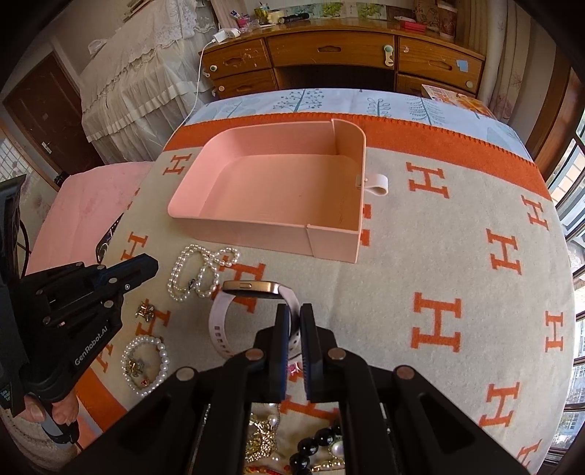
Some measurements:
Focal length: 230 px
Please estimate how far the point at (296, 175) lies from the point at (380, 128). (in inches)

5 inches

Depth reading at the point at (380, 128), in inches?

10 inches

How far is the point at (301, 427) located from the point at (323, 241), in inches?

6 inches

